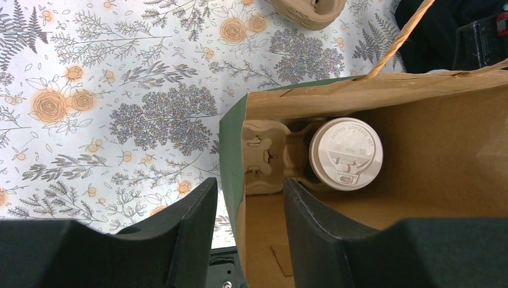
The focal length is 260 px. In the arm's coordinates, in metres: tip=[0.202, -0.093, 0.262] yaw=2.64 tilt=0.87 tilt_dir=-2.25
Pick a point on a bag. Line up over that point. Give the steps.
Bag: at (436, 114)
Going straight down, the gripper lands at: (219, 155)
Error right in the picture ≈ 0.203 m
Error up in the picture ≈ 0.050 m
Picture right, in the arm's axes = (cos(yaw), sin(yaw)) = (cos(2.64), sin(2.64)) = (-0.877, 0.481)
Picture up, in the arm's axes = (-sin(yaw), cos(yaw)) = (-0.481, -0.877)
Move = error right × picture right + error up × picture up = 0.203 × (-0.877, 0.481) + 0.050 × (-0.481, -0.877) = (-0.202, 0.054) m
Goal = tip + move = (0.202, -0.093) + (-0.202, 0.054) = (0.000, -0.039) m
Distance to move = √((-0.202)² + 0.054²) = 0.209 m
Lined up already (within 0.02 m)? 0.209 ≥ 0.02, so no
